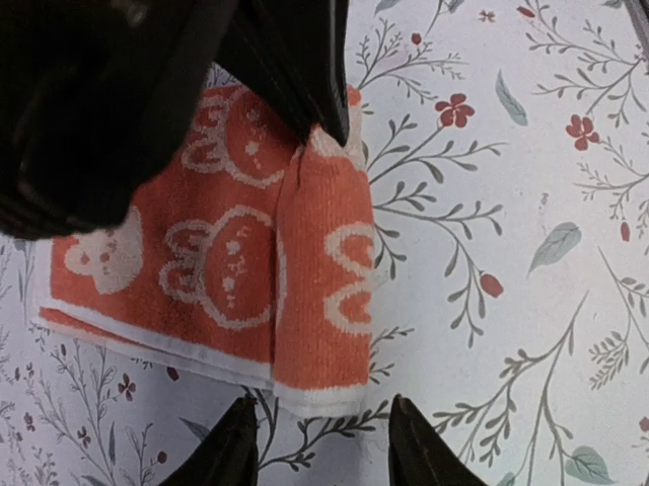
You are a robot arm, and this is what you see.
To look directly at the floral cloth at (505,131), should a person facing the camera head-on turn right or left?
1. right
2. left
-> 2
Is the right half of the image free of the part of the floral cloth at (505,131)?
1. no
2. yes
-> 1
